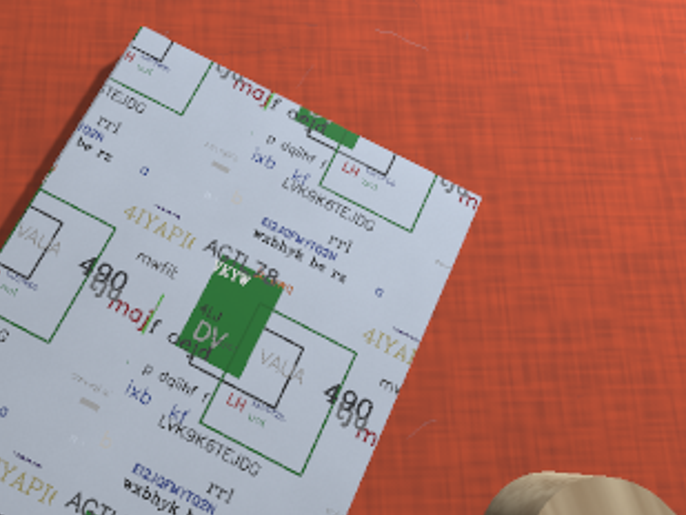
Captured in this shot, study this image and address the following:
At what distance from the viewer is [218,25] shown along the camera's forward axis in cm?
25.1

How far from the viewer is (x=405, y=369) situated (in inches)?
9.00

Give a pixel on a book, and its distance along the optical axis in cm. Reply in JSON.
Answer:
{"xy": [156, 378], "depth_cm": 21.1}

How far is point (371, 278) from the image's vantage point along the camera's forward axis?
233 millimetres

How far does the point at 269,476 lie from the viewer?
0.213 meters

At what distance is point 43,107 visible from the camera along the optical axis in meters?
0.231

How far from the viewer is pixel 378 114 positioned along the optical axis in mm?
257

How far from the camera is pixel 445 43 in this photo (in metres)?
0.269
